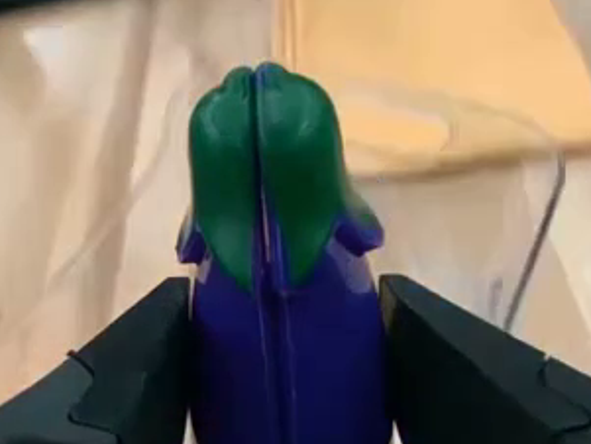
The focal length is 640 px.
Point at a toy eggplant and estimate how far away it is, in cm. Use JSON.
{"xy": [283, 228], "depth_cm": 8.1}
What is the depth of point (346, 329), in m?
0.084
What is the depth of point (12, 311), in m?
0.366
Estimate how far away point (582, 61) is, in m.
0.368
